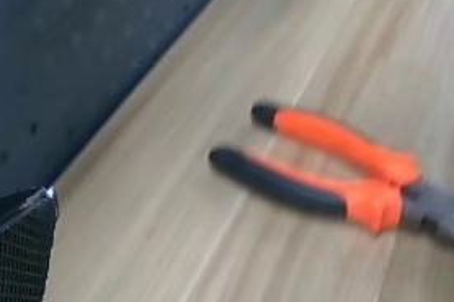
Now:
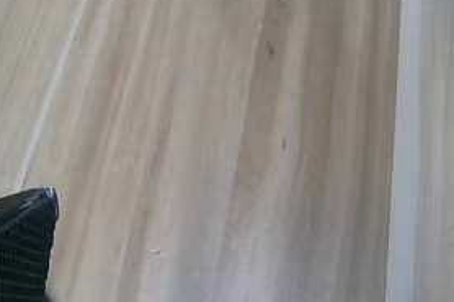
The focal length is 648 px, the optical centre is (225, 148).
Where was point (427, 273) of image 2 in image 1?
out of view
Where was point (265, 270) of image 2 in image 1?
out of view
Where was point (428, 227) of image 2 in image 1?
out of view
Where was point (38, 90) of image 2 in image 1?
out of view
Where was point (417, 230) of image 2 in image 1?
out of view
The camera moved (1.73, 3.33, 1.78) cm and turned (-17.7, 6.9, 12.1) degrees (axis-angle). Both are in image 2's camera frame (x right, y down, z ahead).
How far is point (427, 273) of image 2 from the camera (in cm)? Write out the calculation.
In image 1: out of view, so can't triangulate
Depth ≈ 21.8 cm
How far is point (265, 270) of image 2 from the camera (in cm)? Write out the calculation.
In image 1: out of view, so can't triangulate
Depth ≈ 22.3 cm
